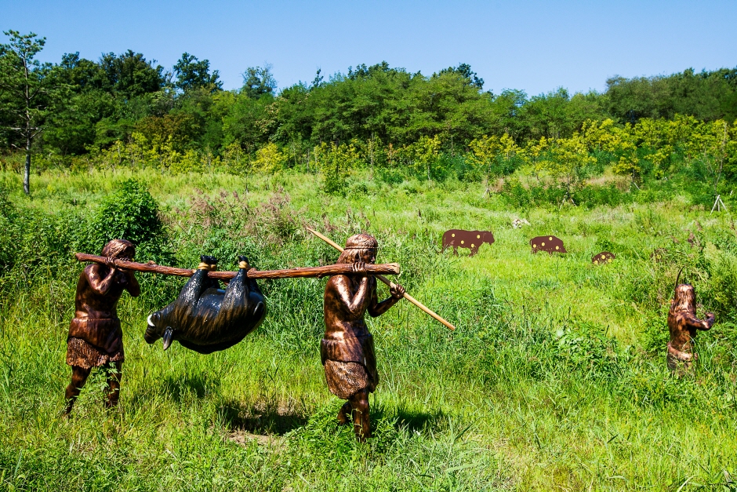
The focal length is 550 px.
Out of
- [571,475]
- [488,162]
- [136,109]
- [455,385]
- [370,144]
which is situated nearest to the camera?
[571,475]

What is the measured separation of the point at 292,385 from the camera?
498 cm

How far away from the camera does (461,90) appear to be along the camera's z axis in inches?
1380

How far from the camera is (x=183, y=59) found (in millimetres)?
57656

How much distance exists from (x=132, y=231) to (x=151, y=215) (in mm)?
458

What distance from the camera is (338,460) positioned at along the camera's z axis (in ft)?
11.5

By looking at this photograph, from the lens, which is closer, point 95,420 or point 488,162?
point 95,420

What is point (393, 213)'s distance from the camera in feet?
53.4

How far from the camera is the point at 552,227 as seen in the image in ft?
49.6

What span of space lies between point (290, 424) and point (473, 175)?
69.9 feet

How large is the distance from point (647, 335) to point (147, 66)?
55368 millimetres

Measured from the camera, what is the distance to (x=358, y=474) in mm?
3381

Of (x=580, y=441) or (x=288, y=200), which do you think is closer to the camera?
(x=580, y=441)

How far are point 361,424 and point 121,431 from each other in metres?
1.72

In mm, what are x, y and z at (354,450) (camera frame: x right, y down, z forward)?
(-88, 1302, 3514)

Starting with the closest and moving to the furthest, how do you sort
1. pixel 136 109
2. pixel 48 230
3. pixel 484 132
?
pixel 48 230 → pixel 484 132 → pixel 136 109

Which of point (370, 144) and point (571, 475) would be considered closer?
point (571, 475)

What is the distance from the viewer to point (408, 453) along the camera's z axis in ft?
11.4

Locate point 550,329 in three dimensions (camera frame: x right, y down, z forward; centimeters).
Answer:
(198, 91, 598)

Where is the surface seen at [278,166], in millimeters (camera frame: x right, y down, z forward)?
(-4305, -3797, 26375)

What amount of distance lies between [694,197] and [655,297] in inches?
475

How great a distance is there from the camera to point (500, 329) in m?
5.91

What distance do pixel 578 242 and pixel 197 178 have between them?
45.2 ft
